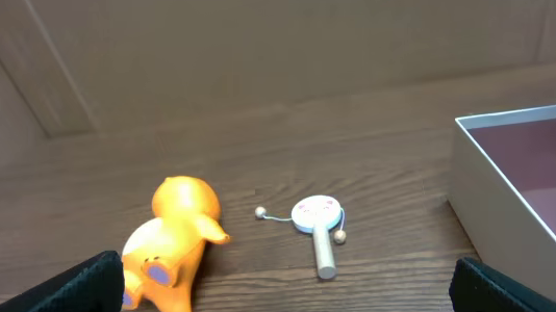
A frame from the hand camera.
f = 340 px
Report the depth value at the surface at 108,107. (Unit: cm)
It's about 63.3 centimeters away.
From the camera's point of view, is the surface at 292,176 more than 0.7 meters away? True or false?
false
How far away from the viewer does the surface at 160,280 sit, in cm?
I'd estimate 24.6 centimeters.
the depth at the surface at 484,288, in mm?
Its depth is about 79 millimeters.
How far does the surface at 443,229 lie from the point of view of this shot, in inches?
11.8 inches from the camera.
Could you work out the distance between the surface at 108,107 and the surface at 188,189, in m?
About 0.412 meters apart.
